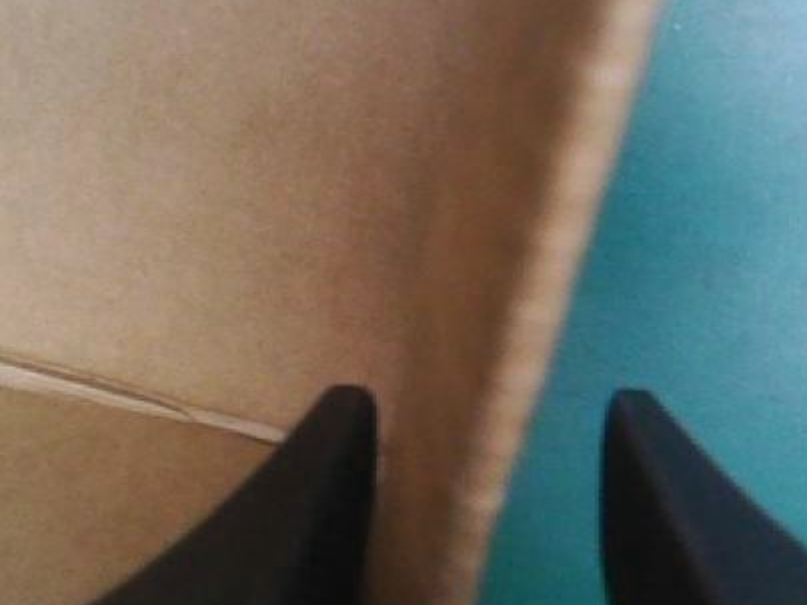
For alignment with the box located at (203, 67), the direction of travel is left.
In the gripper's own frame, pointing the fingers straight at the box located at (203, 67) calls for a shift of 4.7 cm left and 3.6 cm up.
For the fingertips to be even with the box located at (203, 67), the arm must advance 5.9 cm.
